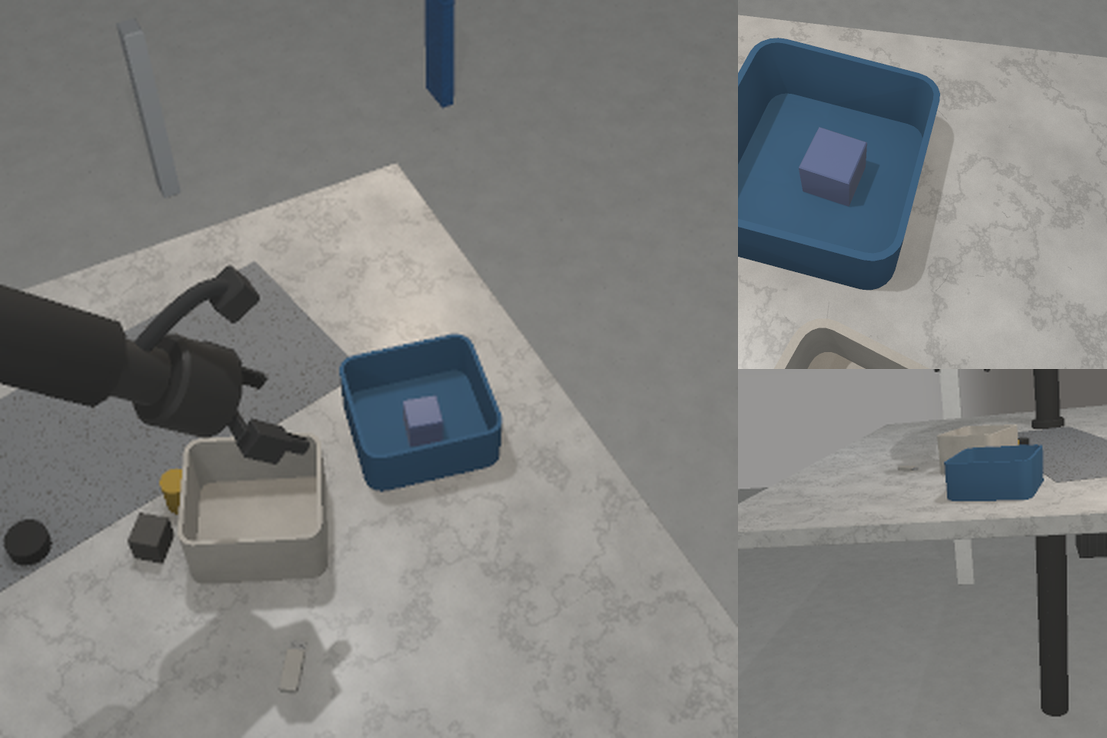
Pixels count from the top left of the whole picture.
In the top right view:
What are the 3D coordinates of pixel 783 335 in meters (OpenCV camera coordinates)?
(-0.084, 0.091, 0.281)

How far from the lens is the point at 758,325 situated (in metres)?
0.281

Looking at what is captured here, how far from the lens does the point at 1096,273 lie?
1.081ft

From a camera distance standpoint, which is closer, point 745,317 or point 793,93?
point 745,317

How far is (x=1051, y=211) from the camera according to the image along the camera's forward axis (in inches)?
13.70

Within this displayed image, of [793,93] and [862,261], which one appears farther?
[793,93]

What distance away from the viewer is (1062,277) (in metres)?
0.324

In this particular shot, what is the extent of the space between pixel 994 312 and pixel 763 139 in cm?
20.2

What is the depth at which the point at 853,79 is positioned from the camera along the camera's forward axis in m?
0.333

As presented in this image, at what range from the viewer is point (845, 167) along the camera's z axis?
0.299 m

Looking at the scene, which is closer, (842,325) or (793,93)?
(842,325)

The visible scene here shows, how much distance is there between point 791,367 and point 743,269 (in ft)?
0.317

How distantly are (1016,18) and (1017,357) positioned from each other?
1.729 metres

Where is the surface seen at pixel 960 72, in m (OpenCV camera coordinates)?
(0.032, -0.095, 0.401)

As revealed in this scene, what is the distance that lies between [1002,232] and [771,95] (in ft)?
0.659

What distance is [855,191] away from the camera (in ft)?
1.083

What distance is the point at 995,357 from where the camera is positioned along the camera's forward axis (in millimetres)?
292
